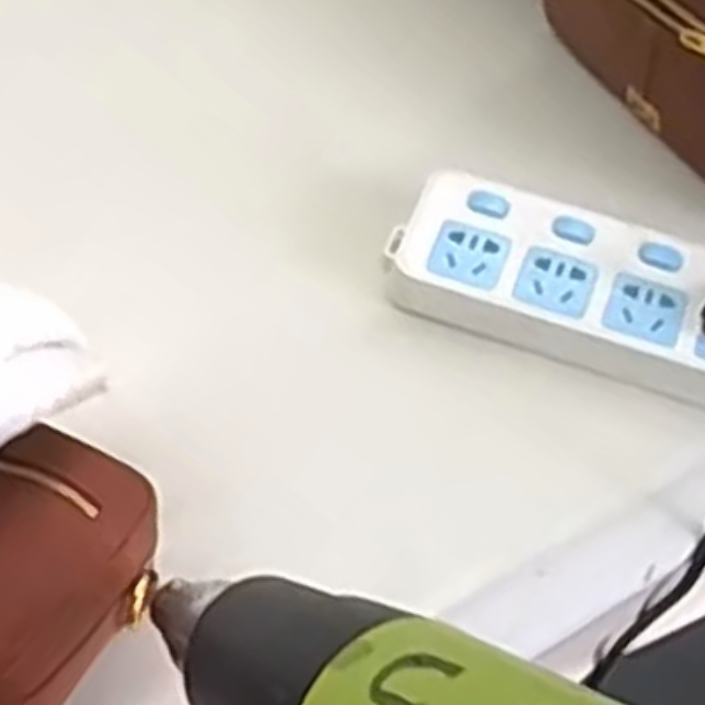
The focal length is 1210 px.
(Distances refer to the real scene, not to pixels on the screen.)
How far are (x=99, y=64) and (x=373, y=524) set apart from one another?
0.302 m

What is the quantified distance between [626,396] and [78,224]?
0.280 meters

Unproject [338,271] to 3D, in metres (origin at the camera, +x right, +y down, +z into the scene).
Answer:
(-0.008, -0.039, 0.603)

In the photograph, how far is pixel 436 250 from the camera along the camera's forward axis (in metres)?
0.573

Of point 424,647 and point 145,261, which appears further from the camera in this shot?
point 145,261

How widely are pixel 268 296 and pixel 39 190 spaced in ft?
0.447

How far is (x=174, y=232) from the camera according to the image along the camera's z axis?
612 millimetres

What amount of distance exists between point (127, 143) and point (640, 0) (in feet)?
0.864

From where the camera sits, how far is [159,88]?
0.665 meters

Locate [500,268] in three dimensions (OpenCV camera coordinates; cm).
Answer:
(6.7, -3.8, 57.0)

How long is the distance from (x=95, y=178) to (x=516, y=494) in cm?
26.8

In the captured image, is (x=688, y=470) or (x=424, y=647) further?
(x=688, y=470)

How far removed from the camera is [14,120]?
25.39 inches

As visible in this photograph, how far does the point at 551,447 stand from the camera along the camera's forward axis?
0.564 meters

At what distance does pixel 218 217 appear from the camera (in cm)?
62.1

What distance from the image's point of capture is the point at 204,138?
0.649 metres

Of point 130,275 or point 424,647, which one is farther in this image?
point 130,275

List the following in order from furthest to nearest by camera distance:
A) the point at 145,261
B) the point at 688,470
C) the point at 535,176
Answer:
the point at 535,176 > the point at 145,261 > the point at 688,470

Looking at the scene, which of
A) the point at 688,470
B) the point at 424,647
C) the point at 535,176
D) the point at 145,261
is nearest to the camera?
the point at 424,647

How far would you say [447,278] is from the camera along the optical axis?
22.38 inches

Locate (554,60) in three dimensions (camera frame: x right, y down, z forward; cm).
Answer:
(11.5, -16.8, 72.9)

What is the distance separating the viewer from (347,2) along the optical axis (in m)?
0.736

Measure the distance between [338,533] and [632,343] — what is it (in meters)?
0.157
